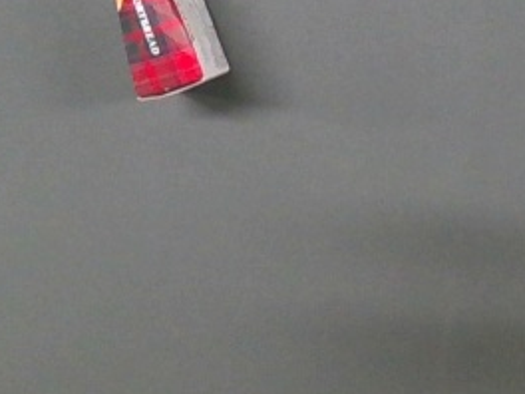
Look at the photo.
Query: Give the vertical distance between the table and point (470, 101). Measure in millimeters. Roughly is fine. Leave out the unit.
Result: 0
